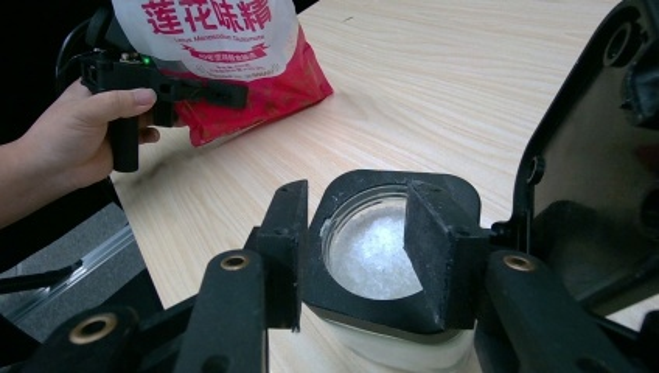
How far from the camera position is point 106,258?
48.16 inches

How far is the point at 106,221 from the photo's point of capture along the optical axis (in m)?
1.360

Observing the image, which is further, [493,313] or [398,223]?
[398,223]

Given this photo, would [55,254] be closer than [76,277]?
No

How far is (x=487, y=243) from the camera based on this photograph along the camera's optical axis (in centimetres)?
7.2

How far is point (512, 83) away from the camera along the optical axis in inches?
11.88

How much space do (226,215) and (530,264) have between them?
0.887 ft

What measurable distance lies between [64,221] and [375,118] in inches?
59.86

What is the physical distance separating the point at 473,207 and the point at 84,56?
32.5 centimetres

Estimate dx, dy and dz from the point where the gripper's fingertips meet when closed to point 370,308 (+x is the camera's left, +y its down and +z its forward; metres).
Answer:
(-0.007, 0.040, 0.015)

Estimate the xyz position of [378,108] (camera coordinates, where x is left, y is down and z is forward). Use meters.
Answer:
(-0.049, -0.078, 0.336)

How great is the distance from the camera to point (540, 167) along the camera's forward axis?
118 mm

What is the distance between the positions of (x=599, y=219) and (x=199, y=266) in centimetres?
27.0

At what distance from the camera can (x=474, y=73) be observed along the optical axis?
32.5 cm

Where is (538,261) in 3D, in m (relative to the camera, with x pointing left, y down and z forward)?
(-0.043, 0.015, 0.068)

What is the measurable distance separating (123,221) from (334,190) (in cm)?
141.8

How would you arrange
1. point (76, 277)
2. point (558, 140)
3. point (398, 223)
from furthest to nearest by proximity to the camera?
point (76, 277) → point (398, 223) → point (558, 140)

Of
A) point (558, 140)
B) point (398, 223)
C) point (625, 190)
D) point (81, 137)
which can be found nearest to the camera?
point (625, 190)

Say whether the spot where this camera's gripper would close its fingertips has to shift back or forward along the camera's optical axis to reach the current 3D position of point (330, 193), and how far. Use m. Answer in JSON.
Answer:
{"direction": "forward", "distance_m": 0.057}

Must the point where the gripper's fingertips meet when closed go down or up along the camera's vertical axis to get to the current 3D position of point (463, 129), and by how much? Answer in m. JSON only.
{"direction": "up", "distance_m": 0.054}

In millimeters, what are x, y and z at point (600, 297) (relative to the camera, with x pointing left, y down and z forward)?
(-45, 18, 55)

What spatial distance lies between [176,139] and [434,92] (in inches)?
11.93

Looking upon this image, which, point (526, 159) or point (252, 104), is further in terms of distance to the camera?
point (252, 104)

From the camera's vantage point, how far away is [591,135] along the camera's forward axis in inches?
3.45

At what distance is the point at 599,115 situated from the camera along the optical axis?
0.254ft

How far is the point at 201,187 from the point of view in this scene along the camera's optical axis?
1.114ft

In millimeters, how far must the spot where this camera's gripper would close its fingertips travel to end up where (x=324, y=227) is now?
50
